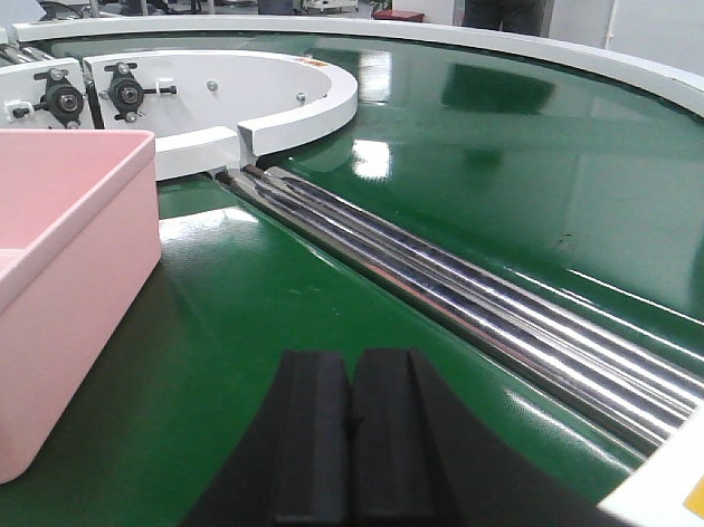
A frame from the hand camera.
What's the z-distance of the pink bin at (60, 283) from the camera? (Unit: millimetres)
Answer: 282 mm
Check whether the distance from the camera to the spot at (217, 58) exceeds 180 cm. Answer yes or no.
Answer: No
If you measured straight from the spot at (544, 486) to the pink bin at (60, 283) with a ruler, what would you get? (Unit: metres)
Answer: 0.271 m
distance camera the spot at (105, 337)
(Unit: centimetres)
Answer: 34.4 cm
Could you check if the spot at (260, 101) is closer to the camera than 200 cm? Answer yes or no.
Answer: Yes
